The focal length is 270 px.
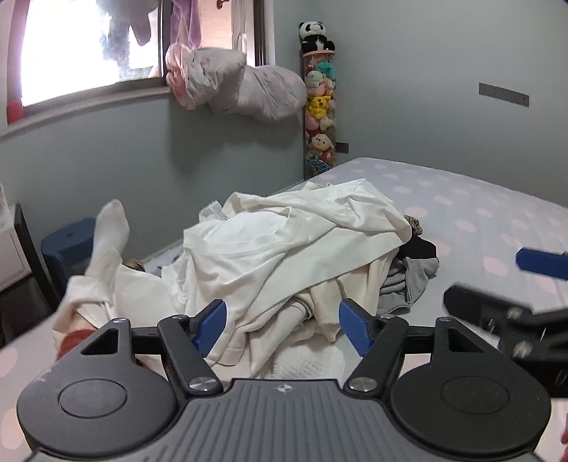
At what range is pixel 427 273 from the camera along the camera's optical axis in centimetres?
45.0

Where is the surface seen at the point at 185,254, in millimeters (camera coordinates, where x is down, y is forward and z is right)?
(31, 360, -135)

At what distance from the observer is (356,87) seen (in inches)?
69.10

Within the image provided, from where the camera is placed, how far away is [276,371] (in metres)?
0.28

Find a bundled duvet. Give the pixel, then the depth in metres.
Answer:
(239,83), 1.248 metres

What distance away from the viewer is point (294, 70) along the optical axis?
1774mm

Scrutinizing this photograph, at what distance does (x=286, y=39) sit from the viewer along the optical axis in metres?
1.63

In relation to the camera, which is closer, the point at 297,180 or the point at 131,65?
the point at 131,65

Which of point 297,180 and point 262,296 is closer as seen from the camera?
point 262,296

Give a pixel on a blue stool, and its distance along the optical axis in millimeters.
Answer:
(64, 248), 681 millimeters

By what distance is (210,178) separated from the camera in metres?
1.47

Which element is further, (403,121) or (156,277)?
(403,121)

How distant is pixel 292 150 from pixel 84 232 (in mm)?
1513

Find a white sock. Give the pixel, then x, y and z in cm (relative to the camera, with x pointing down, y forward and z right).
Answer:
[109, 233], at (0.3, 45.8, -34.2)

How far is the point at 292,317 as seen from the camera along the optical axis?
0.992 feet

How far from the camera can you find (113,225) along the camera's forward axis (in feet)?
1.53

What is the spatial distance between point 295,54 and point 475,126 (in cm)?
138.1

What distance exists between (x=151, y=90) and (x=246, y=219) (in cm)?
106.7

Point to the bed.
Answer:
[483,215]

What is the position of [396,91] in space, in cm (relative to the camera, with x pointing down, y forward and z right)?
(-97.8, 161.5, 78.2)

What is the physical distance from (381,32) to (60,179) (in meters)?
2.11
